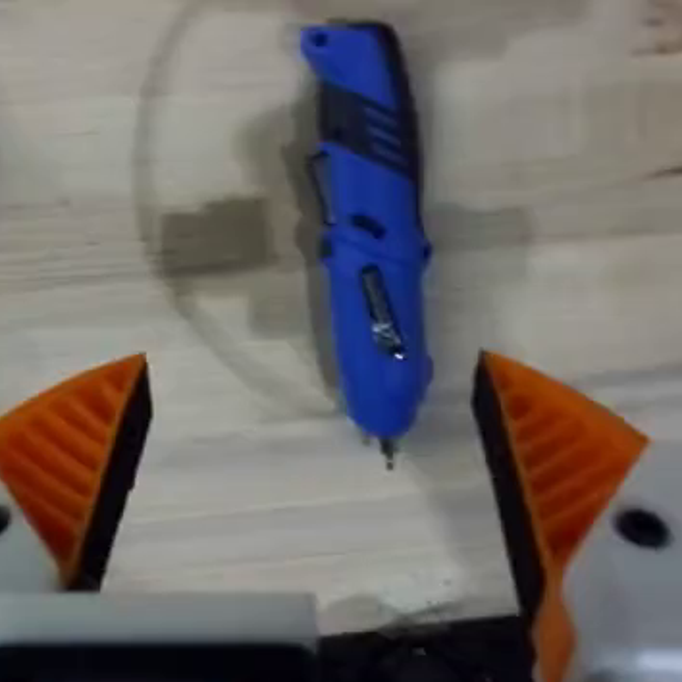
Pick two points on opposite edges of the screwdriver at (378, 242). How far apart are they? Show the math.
Actual span ≈ 5.1 cm
Edges: (319, 248), (427, 238)
Span in pixels = sqrt((427 - 319)^2 + (248 - 238)^2) = 108 px
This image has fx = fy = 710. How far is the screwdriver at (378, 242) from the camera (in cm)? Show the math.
Depth = focal length * actual span / span in pixels = 710 * 5.1 / 108 = 33.5 cm
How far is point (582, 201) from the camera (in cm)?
36.8
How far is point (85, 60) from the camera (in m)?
0.333
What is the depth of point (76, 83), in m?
0.335
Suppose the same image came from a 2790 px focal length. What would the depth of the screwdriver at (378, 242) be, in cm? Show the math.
Depth = focal length * actual span / span in pixels = 2790 * 5.1 / 108 = 131.7 cm
